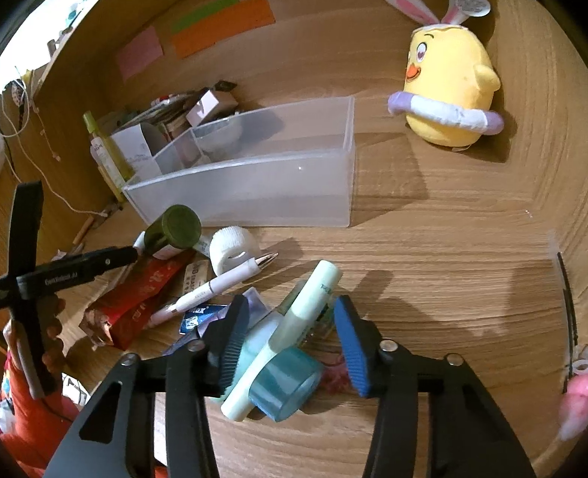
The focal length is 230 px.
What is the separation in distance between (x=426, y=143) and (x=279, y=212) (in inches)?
9.36

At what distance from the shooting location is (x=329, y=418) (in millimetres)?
98

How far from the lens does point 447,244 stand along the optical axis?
0.15 m

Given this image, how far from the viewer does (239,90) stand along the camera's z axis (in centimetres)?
36.7

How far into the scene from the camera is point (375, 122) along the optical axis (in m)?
0.35

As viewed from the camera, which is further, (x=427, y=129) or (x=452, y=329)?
(x=427, y=129)

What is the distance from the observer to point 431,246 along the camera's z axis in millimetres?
159

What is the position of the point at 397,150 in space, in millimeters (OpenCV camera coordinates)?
(136, -116, 267)

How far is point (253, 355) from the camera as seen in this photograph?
0.12 meters

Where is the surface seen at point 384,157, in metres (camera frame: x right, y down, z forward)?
(0.113, -0.103, 0.262)

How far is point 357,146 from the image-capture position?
0.30 meters

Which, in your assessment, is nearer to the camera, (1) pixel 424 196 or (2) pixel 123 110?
(1) pixel 424 196

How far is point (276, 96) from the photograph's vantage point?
36.8 cm

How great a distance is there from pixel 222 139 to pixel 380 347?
0.34 m

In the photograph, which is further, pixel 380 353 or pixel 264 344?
pixel 264 344

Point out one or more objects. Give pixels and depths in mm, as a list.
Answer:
- red packet [141,302]: 156 mm
- white pen [219,284]: 155 mm
- pale green tube [305,314]: 117 mm

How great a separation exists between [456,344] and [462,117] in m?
0.21

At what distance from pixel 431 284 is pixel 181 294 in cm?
20.2
